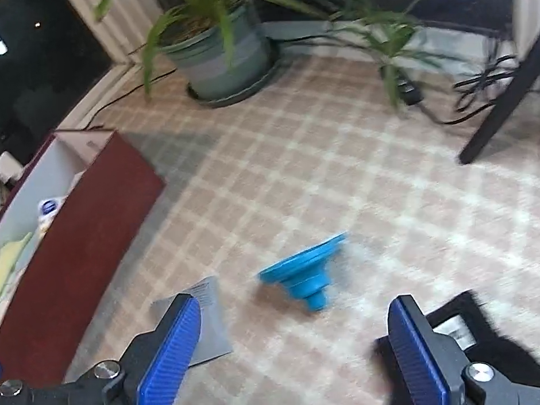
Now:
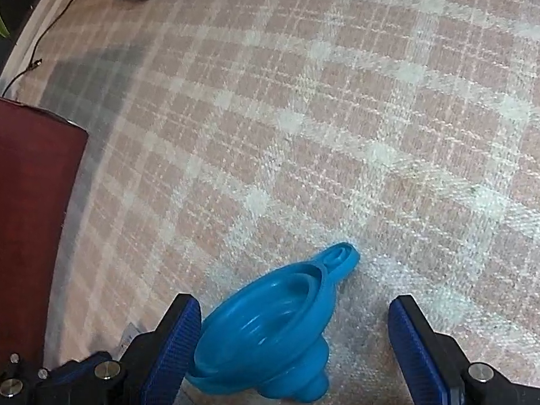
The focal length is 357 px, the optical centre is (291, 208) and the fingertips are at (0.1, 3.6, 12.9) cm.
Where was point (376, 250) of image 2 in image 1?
[352, 241]
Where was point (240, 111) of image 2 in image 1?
[284, 181]
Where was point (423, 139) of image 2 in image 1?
[377, 196]
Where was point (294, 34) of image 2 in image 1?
[316, 146]
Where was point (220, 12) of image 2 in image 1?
[272, 127]
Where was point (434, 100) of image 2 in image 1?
[383, 180]
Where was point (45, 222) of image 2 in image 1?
[124, 232]
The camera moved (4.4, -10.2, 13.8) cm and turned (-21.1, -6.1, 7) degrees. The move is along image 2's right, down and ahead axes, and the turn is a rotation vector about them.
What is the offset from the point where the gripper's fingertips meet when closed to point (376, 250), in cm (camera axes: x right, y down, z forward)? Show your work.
In image 1: (352, 241)
Lens distortion: small
Without the rotation = (352, 241) rotated by (21.1, 6.1, -7) degrees = (391, 95)
Shift in y = 95 - 250 = -155 px
Pixels from centre = 95 - 208 = -113 px
Depth = (focal length × move down - pixels from centre × move ahead) / shift = (357 × (-10.2) - (-113) × 13.8) / (-155) = (-3641.4 - (-1559.4)) / (-155) = -2082 / (-155) = 13.4 cm
Right of the camera = (x - centre x) × depth / focal length = (376 - 291) × 13.4 / 357 = 3.2 cm
Down from the camera = (y - centre y) × depth / focal length = (250 - 208) × 13.4 / 357 = 1.6 cm
Offset = (right, down, depth) - fingertips = (3.2, 1.6, 13.4) - (0.1, 3.6, 12.9) = (3.1, -2.0, 0.5) cm
If I closed now, would that point be between the fingertips? no
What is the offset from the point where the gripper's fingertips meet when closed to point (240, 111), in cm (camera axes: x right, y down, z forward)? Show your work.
In image 1: (284, 181)
Lens distortion: small
Without the rotation = (284, 181) rotated by (21.1, 6.1, -7) degrees = (311, 37)
Shift in y = 37 - 111 = -74 px
Pixels from centre = 37 - 208 = -171 px
Depth = (focal length × move down - pixels from centre × move ahead) / shift = (357 × (-10.2) - (-171) × 13.8) / (-74) = (-3641.4 - (-2359.8)) / (-74) = -1281.6 / (-74) = 17.3 cm
Right of the camera ≈ -2.6 cm
Down from the camera ≈ -4.9 cm
Offset = (right, down, depth) - fingertips = (-2.6, -4.9, 17.3) - (0.1, 3.6, 12.9) = (-2.7, -8.5, 4.4) cm
If I closed now, would that point be between the fingertips? no
